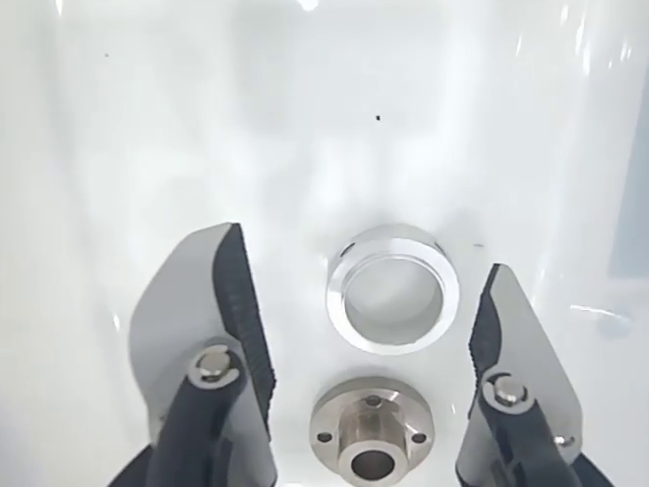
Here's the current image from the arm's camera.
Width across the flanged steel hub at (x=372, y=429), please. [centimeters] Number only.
5.5
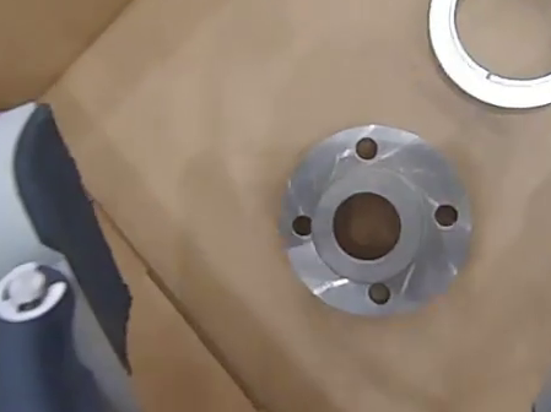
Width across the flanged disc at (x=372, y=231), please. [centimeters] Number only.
5.4
